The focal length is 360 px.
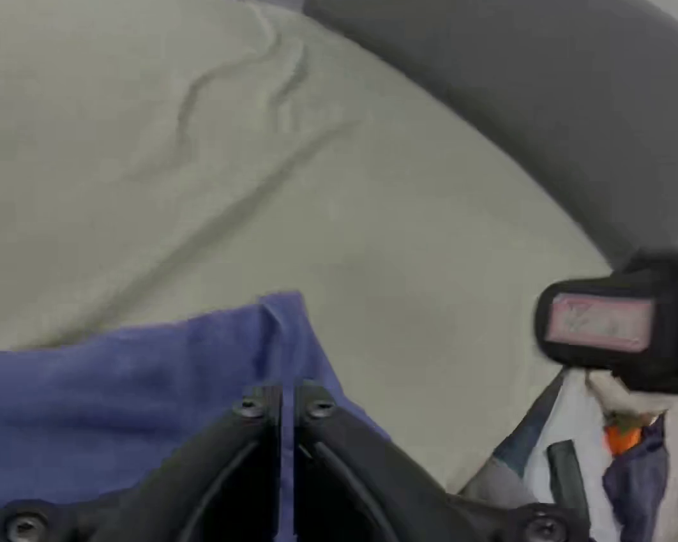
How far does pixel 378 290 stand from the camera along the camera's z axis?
313 millimetres

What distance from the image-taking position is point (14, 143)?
0.229 m

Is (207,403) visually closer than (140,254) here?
Yes

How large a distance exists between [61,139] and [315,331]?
29.6cm

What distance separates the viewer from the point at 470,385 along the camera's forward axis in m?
0.286

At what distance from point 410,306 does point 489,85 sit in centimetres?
72.3

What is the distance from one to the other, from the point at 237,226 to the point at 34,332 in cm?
17.6

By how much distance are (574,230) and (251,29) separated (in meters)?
0.875

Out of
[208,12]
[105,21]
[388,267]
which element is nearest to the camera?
[388,267]

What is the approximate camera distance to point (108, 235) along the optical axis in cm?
22.6

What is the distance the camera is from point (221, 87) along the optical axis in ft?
1.480

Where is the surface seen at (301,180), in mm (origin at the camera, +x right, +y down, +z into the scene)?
(-38, -95, 371)

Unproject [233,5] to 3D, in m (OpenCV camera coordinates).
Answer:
(-0.319, -0.862, 0.931)

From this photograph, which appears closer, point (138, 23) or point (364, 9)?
point (138, 23)

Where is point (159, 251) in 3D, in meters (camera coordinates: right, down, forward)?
(-0.127, -0.012, 0.238)

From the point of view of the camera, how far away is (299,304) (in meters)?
0.257

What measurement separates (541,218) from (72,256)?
27.22 inches

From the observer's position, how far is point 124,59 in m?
0.407

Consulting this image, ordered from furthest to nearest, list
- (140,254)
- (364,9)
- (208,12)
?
(364,9), (208,12), (140,254)

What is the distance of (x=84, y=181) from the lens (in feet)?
0.803

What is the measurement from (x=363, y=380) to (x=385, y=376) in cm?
2.0

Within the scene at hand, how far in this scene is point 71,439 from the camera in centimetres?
10.8

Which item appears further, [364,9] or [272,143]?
[364,9]
